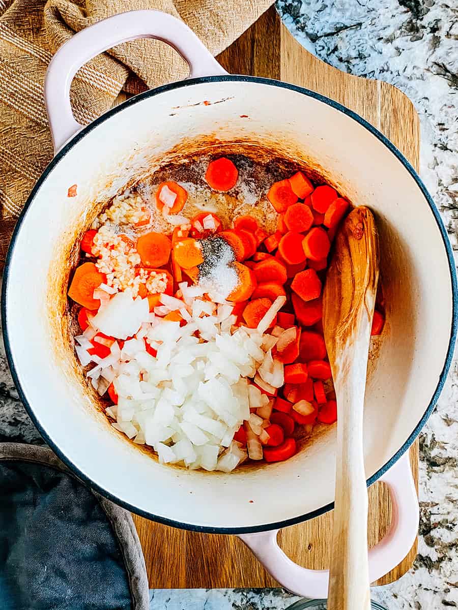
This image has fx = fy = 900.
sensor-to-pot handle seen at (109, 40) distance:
19 inches
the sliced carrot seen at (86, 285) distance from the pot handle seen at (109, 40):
6 inches
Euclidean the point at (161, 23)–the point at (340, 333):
8 inches
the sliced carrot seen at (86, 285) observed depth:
23 inches
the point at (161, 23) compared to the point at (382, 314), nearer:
The point at (161, 23)
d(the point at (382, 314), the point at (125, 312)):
6 inches
